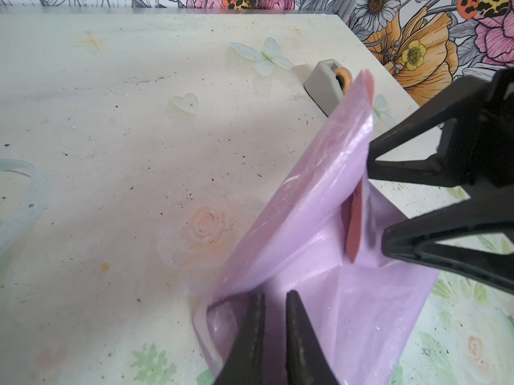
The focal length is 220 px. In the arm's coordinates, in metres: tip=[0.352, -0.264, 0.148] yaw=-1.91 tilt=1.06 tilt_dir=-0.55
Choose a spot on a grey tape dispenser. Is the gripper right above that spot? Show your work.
Grey tape dispenser: at (323, 86)
Spot straight below the gripper: (275, 307)
Offset right in the image ≈ 0.126 m
Offset up in the image ≈ 0.317 m
Image right, in the arm's axes = (cos(yaw), sin(yaw)) = (cos(-1.91), sin(-1.91)) = (-0.333, -0.943)
Image up, in the arm's axes = (-sin(yaw), cos(yaw)) = (0.943, -0.333)
Move = offset right × image right + offset up × image up = 0.126 × (-0.333, -0.943) + 0.317 × (0.943, -0.333) = (0.257, -0.224) m
Target = tip + move = (0.352, -0.264) + (0.257, -0.224) = (0.609, -0.488) m
Distance to move = √(0.257² + (-0.224)²) = 0.341 m
Lined up (within 0.02 m)? 0.341 ≥ 0.02, so no
